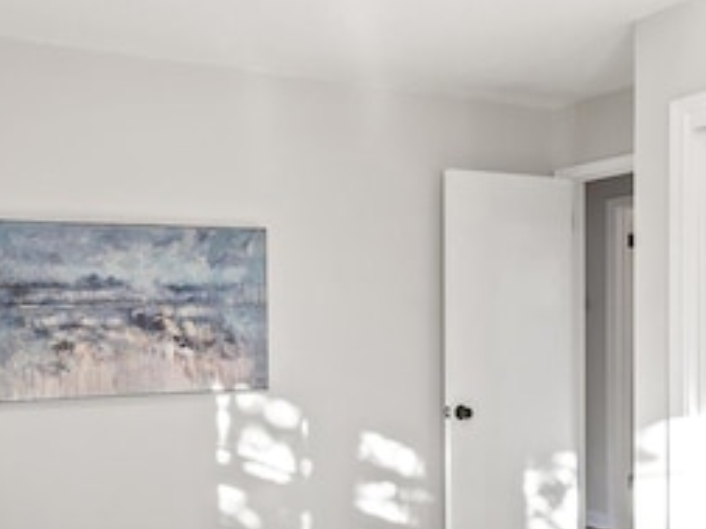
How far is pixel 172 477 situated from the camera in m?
3.29

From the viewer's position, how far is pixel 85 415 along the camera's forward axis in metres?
3.09

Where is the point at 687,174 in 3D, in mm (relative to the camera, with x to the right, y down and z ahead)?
(1123, -304, 3136)

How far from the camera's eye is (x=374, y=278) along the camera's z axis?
13.0 feet

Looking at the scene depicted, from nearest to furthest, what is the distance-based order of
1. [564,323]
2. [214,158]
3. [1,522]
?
[1,522] → [214,158] → [564,323]

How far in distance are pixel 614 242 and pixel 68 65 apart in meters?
3.77

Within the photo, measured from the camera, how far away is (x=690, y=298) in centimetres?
311

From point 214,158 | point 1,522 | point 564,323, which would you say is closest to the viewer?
point 1,522

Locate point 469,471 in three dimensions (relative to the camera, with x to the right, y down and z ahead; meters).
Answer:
(0.52, 1.00, 4.03)

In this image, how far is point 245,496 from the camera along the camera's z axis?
348cm

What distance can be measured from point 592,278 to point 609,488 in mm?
1366

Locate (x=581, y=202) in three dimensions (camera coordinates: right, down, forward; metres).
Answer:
(1.13, -0.31, 4.54)

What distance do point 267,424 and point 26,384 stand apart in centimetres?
110

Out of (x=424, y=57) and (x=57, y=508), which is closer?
(x=57, y=508)

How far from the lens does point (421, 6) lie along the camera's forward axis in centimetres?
306

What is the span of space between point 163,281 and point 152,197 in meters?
0.36

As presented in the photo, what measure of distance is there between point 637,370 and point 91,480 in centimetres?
215

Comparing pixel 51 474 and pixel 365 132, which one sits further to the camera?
pixel 365 132

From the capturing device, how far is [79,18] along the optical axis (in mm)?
2869

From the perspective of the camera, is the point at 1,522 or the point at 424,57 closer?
the point at 1,522

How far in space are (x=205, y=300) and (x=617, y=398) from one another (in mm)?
3249

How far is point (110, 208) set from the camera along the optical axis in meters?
3.18

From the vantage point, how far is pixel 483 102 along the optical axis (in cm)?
439
